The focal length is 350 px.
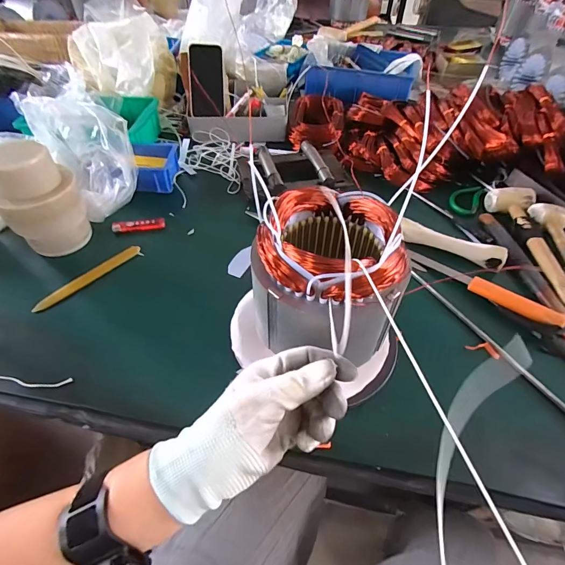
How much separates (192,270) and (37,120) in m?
0.384

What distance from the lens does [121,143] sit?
597 millimetres

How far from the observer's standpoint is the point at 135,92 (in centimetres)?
79.9

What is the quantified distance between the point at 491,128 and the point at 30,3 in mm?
1459

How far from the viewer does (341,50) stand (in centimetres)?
103.2

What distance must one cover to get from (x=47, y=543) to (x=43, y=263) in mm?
432

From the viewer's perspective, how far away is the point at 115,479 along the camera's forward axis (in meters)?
0.259

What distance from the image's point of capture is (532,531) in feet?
2.843

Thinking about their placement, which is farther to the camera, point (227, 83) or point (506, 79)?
point (506, 79)

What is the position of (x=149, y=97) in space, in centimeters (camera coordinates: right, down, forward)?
(-29.6, -41.2, 77.8)

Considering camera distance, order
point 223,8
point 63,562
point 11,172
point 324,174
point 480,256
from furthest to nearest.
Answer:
point 223,8
point 324,174
point 480,256
point 11,172
point 63,562

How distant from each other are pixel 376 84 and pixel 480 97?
27.7 centimetres

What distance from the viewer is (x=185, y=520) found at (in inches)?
10.02

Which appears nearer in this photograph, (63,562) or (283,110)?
(63,562)

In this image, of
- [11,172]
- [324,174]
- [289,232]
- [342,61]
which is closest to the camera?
[289,232]

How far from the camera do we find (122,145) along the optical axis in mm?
598

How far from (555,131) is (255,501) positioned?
2.832 ft

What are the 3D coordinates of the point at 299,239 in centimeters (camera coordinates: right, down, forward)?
(2.0, -4.8, 39.1)

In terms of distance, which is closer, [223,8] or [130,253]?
[130,253]

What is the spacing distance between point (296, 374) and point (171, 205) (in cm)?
48.8

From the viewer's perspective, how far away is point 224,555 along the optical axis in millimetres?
445

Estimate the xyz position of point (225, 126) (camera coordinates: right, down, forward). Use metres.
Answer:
(-0.127, -0.349, 0.782)

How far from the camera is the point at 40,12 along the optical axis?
1.110 m
